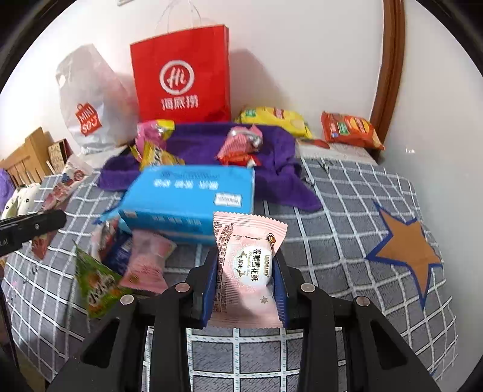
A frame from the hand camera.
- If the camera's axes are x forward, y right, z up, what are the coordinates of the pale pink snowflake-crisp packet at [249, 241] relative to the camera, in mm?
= (109, 2, -22)
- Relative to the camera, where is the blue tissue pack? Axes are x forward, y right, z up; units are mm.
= (184, -73, 3)
